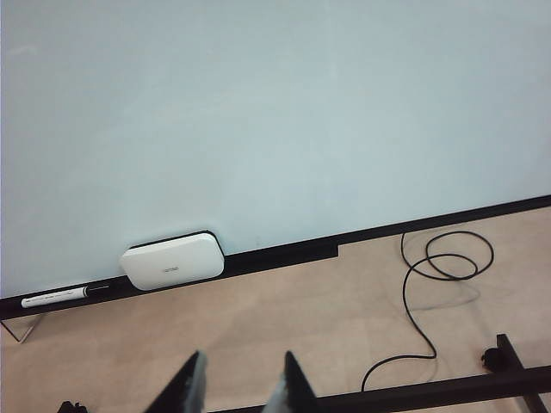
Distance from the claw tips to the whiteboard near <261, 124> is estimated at 35 centimetres.
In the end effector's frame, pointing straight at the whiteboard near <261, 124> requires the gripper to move down.
